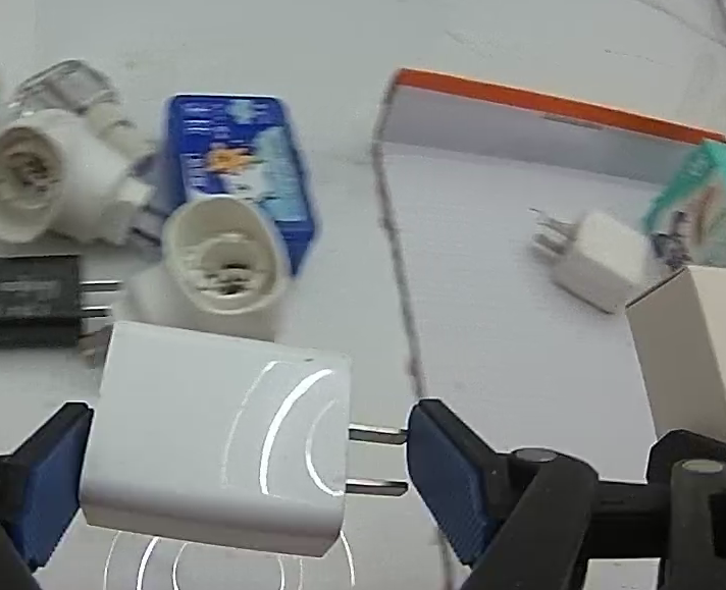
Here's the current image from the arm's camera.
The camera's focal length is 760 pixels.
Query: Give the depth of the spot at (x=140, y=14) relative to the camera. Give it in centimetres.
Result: About 41.6 centimeters.
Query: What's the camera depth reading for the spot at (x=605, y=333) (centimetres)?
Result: It's roughly 36.8 centimeters from the lens.
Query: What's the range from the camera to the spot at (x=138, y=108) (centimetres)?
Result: The depth is 37.0 centimeters.
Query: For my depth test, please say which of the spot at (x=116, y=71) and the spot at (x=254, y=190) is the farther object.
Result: Probably the spot at (x=116, y=71).
